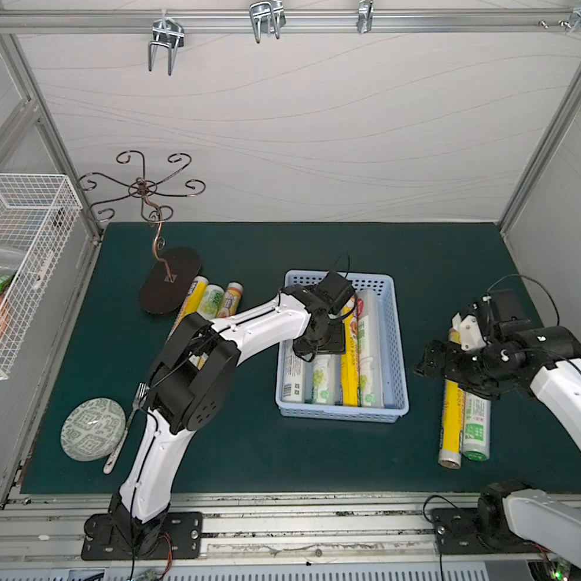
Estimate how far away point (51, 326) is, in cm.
106.4
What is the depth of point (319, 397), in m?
0.868
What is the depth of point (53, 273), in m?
0.726
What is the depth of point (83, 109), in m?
0.981
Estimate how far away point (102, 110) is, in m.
0.986
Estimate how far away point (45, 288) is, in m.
0.702
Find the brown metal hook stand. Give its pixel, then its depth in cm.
(164, 291), 107.6 cm
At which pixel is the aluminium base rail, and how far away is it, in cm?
(231, 538), 75.7 cm
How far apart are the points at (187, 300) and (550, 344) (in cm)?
74.5
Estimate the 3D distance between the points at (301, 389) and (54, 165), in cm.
79.8
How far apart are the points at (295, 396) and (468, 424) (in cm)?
34.2
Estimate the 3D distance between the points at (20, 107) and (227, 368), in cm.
78.5
